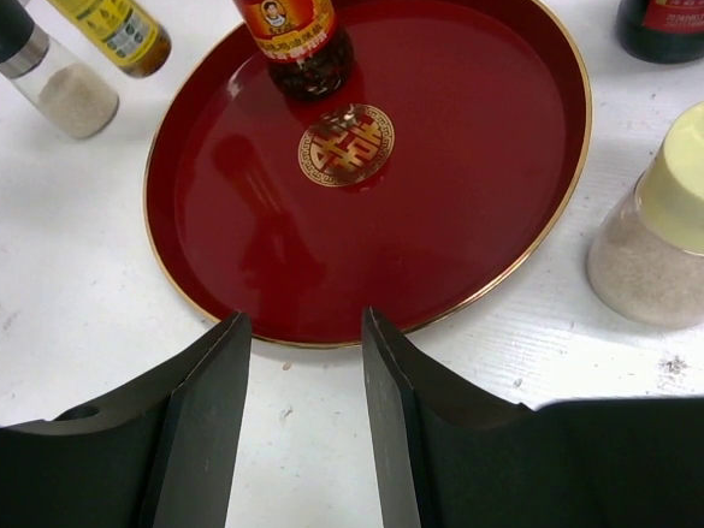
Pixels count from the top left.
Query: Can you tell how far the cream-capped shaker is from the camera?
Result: 17.6 cm
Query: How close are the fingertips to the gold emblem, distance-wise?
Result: 21.1 cm
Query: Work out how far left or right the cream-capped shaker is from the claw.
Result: right by 13.1 cm
